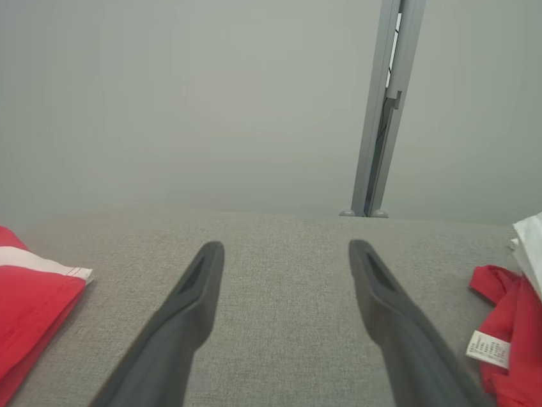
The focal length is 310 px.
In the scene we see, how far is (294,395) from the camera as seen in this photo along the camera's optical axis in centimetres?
18.8

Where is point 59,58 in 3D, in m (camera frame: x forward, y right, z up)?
(0.621, -0.396, 0.272)

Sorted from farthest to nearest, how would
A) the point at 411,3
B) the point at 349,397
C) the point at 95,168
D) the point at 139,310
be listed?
the point at 95,168, the point at 411,3, the point at 139,310, the point at 349,397

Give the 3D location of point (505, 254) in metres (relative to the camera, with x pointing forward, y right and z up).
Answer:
(0.337, 0.271, -0.058)

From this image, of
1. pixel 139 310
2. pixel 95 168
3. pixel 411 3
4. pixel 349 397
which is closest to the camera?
pixel 349 397

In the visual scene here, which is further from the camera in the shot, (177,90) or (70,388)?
(177,90)

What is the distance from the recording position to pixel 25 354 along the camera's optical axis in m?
0.201

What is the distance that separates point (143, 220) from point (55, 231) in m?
0.098

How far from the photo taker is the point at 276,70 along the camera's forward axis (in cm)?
60.4

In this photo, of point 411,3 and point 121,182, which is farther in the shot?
point 121,182

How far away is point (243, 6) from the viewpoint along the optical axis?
56.3cm

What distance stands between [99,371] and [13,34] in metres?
0.685

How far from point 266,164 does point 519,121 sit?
52.1 centimetres

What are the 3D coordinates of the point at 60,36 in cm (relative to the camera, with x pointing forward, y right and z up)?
(60.3, -38.3, 30.5)

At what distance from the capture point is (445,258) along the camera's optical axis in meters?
0.324

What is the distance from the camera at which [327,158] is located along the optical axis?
2.193 feet

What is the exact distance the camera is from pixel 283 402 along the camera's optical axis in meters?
0.184

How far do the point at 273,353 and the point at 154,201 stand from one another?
60.1 centimetres

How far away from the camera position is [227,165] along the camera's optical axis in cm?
69.4

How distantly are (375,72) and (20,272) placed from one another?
603 mm

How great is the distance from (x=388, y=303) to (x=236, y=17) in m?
0.614

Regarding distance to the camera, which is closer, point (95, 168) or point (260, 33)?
point (260, 33)

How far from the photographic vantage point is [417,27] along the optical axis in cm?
55.7
